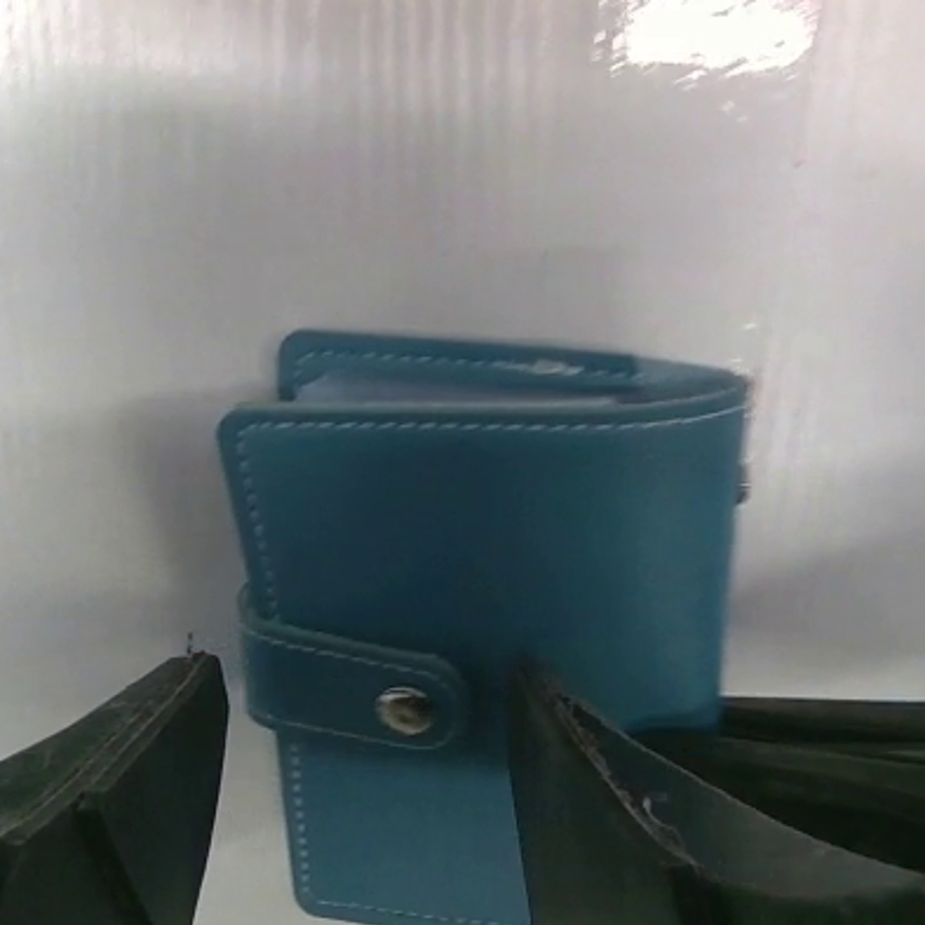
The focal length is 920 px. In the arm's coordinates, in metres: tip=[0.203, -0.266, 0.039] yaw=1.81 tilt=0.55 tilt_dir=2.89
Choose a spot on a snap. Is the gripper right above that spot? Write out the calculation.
Snap: at (400, 707)
Spot straight below the gripper: (362, 672)
Error right in the picture ≈ 0.006 m
Error up in the picture ≈ -0.006 m
Picture right, in the arm's axes = (cos(yaw), sin(yaw)) = (cos(1.81), sin(1.81)) = (-0.237, 0.972)
Picture up, in the arm's axes = (-sin(yaw), cos(yaw)) = (-0.972, -0.237)
Move = error right × picture right + error up × picture up = 0.006 × (-0.237, 0.972) + (-0.006) × (-0.972, -0.237) = (0.004, 0.007) m
New position = tip + move = (0.203, -0.266) + (0.004, 0.007) = (0.207, -0.259) m
Distance to move = √(0.004² + 0.007²) = 0.008 m
Lined up (within 0.02 m)? 0.008 < 0.02, so yes
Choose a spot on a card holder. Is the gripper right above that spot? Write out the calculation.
Card holder: at (487, 564)
Spot straight below the gripper: (362, 672)
Error right in the picture ≈ 0.018 m
Error up in the picture ≈ 0.020 m
Picture right, in the arm's axes = (cos(yaw), sin(yaw)) = (cos(1.81), sin(1.81)) = (-0.237, 0.972)
Picture up, in the arm's axes = (-sin(yaw), cos(yaw)) = (-0.972, -0.237)
Move = error right × picture right + error up × picture up = 0.018 × (-0.237, 0.972) + 0.020 × (-0.972, -0.237) = (-0.024, 0.013) m
New position = tip + move = (0.203, -0.266) + (-0.024, 0.013) = (0.179, -0.253) m
Distance to move = √((-0.024)² + 0.013²) = 0.027 m
Lined up (within 0.02 m)? 0.027 ≥ 0.02, so no
